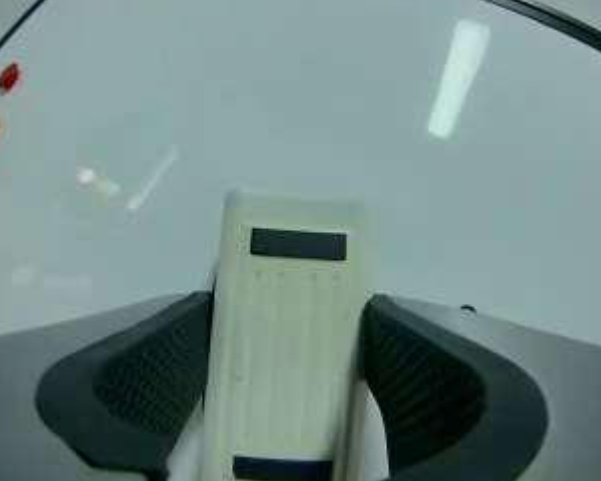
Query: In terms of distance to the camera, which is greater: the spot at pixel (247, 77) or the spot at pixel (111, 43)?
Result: Probably the spot at pixel (111, 43).
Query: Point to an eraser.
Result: (285, 343)
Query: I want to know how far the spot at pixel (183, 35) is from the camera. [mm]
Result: Roughly 156 mm.
